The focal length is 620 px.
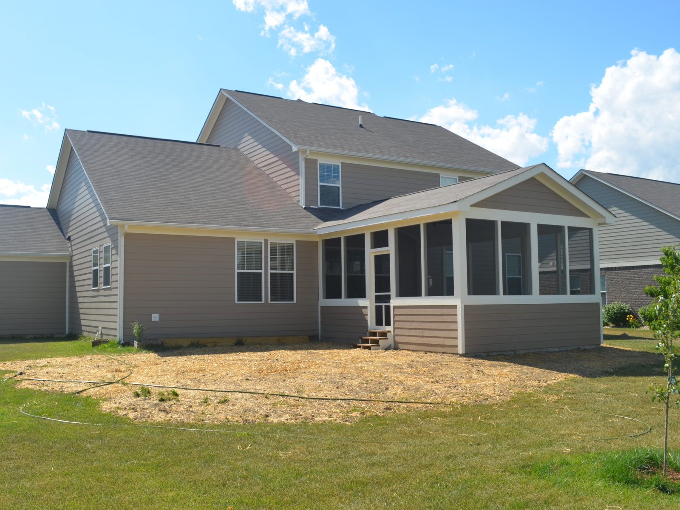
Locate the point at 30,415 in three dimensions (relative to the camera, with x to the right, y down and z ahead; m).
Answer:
(-3.51, 1.82, 6.92)

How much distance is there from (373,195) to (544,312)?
271 inches

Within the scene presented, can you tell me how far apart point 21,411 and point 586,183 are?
965 inches

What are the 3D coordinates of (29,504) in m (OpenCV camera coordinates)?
(-2.14, 1.72, 4.19)

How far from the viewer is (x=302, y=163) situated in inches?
703

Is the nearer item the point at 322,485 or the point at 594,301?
the point at 322,485

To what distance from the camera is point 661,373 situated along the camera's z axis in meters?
11.1

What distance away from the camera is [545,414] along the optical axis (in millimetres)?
7683

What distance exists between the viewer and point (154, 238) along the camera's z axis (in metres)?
14.7

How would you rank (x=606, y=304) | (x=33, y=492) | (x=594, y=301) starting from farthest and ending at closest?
(x=606, y=304), (x=594, y=301), (x=33, y=492)

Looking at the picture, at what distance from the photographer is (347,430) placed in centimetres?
662

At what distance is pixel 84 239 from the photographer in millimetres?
17893

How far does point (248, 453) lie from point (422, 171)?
50.6 feet

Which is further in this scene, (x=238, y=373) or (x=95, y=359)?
(x=95, y=359)

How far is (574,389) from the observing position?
9475mm

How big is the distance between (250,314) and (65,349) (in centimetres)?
448

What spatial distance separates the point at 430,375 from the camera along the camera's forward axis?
10129 mm

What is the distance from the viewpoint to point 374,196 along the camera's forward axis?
19.0m

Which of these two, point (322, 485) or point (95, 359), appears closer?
point (322, 485)

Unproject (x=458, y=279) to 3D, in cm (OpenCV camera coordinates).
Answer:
(234, 49, 1248)

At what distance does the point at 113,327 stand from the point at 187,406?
812 cm

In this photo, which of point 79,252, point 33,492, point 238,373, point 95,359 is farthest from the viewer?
point 79,252

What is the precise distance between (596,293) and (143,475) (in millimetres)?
12758
